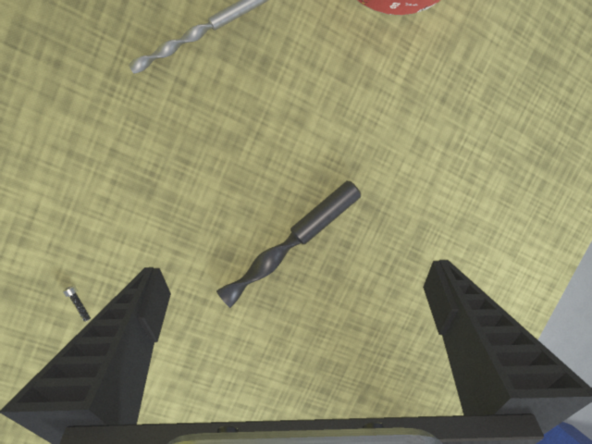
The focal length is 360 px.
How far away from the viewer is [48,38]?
6.64 inches

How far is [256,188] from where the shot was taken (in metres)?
0.20

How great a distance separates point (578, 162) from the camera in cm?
22.9

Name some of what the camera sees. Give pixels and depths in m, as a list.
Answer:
- bolt (77, 302): 0.188 m

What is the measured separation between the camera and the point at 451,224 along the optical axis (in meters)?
0.22

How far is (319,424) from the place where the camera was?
93 millimetres

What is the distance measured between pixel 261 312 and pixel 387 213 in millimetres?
94

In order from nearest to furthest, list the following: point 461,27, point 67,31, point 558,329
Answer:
point 67,31, point 461,27, point 558,329

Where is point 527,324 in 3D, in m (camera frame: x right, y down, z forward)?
(0.157, 0.069, 0.245)

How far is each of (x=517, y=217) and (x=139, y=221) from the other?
22.7cm

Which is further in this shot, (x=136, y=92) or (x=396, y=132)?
(x=396, y=132)

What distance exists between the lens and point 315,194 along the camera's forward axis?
0.20m

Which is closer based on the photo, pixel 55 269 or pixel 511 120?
pixel 55 269

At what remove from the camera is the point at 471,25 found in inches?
7.95

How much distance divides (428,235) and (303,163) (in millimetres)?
89

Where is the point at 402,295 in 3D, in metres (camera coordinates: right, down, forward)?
(0.067, 0.046, 0.224)

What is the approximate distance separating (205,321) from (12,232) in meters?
0.11

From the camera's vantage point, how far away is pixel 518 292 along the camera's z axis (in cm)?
23.9
